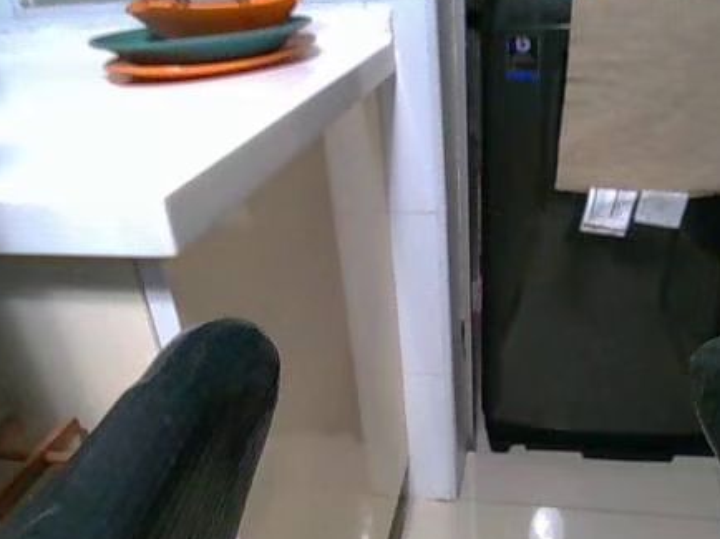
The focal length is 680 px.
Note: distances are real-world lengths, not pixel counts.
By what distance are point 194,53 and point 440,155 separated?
34.1cm

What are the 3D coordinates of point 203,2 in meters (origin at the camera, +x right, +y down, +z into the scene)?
(-0.149, -0.256, 0.677)

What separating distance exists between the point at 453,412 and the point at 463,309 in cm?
16.4

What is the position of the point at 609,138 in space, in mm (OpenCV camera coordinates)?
(354, -186, 935)

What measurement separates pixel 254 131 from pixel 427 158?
0.435 m

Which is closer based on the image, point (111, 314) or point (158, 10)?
point (111, 314)

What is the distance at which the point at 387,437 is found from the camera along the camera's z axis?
0.967m

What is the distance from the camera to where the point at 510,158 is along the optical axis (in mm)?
1005

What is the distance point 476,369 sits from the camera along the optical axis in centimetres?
119.3

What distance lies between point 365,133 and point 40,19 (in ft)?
1.560

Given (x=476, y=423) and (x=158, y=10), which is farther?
(x=476, y=423)

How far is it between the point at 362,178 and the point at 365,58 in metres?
0.140

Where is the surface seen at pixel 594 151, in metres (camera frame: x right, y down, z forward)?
(0.337, -0.169, 0.950)

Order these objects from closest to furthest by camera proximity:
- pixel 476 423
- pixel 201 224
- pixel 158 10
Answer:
1. pixel 201 224
2. pixel 158 10
3. pixel 476 423

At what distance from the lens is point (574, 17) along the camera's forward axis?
0.883 metres

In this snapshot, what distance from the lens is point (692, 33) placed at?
0.848m

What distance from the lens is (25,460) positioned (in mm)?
449

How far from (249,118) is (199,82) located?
0.588ft

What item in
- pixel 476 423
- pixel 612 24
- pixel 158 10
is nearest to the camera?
pixel 158 10

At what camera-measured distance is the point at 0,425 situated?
474 mm

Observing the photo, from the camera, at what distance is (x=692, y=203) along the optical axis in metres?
0.963

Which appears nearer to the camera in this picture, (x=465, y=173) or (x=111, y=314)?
(x=111, y=314)

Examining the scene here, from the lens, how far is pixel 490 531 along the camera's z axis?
1.085 meters
